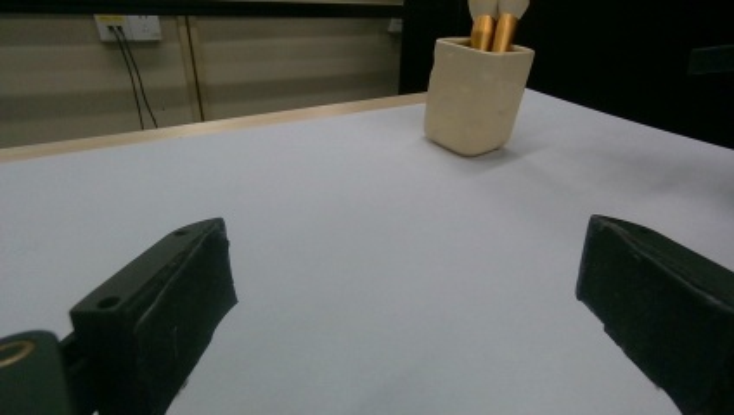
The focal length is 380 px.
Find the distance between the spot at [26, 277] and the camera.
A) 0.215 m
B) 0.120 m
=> A)
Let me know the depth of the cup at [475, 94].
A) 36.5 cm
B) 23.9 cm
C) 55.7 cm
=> A)
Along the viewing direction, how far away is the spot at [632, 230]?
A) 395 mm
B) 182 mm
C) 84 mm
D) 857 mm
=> C)
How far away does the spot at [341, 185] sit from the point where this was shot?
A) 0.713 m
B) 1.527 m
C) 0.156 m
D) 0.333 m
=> D)
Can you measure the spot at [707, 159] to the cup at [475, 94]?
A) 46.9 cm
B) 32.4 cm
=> B)
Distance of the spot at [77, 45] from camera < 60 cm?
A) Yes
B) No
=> B)
